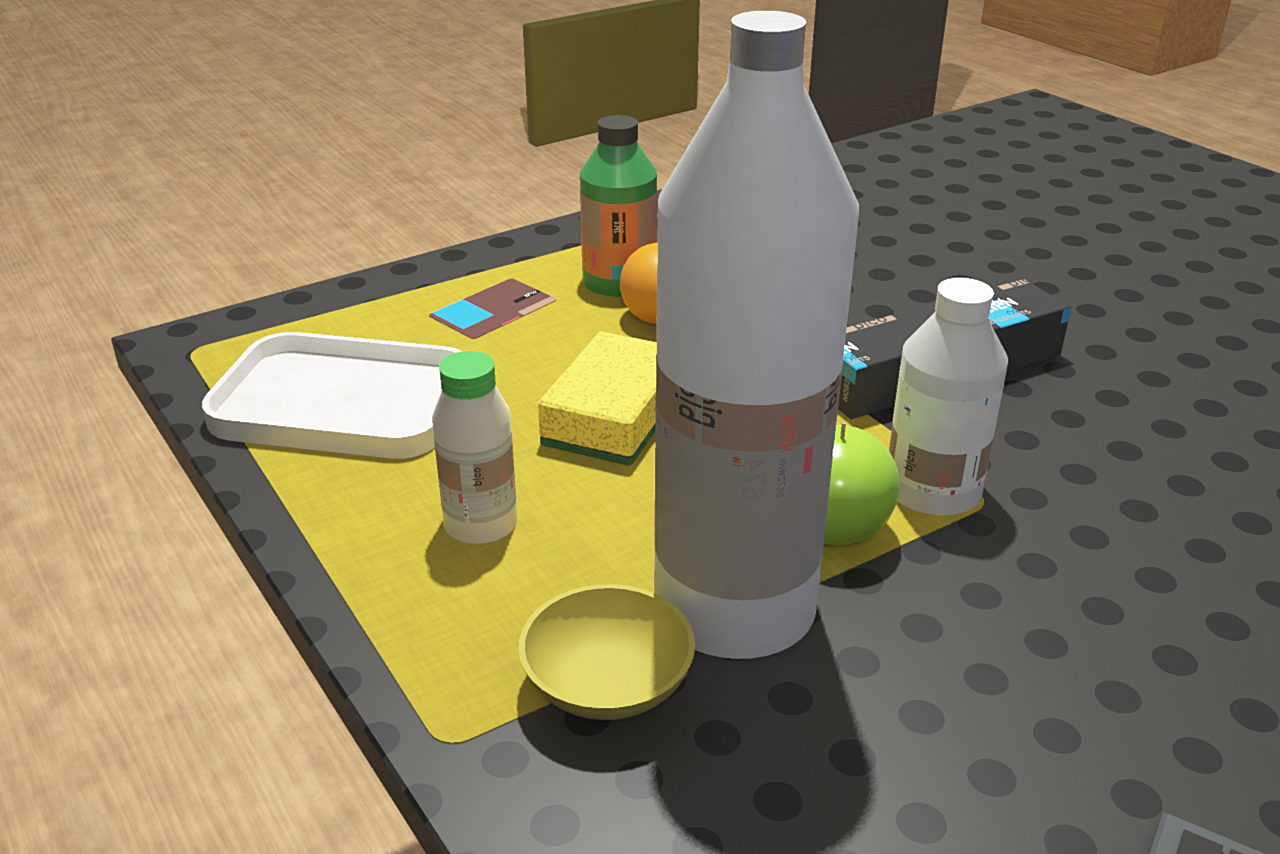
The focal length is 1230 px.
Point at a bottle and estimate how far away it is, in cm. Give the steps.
Location: (750, 351)
Edges: (657, 332), (845, 337)
Size in pixels = √((845 - 657)² + (337 - 332)²) = 188 px
Physical size ≈ 8.4 cm
Distance from the camera = focal length · physical size / size in pixels = 1230 · 8.4 / 188 = 55.0 cm
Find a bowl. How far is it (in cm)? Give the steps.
Location: (606, 650)
Edges: (519, 652), (693, 652)
Size in pixels = 693 - 519 = 174 px
Physical size ≈ 8.6 cm
Distance from the camera = focal length · physical size / size in pixels = 1230 · 8.6 / 174 = 60.8 cm
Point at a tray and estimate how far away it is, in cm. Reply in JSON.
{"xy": [330, 395], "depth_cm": 83.7}
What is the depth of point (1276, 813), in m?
0.552
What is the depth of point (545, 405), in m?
0.773
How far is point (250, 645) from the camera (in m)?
1.578
